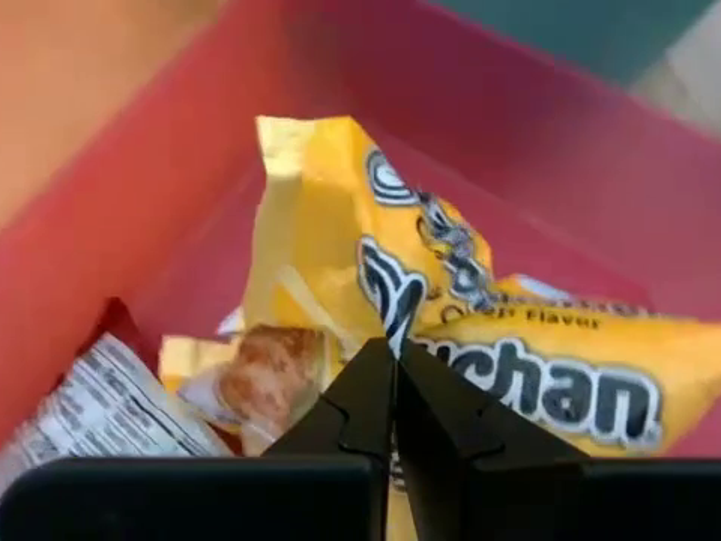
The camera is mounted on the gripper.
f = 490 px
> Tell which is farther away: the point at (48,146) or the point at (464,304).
point at (48,146)
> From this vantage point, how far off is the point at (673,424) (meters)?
0.095
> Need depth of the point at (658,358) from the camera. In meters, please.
0.096
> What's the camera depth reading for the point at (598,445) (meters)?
0.095
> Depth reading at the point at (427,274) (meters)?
0.102
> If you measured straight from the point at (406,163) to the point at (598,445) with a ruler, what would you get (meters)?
0.137
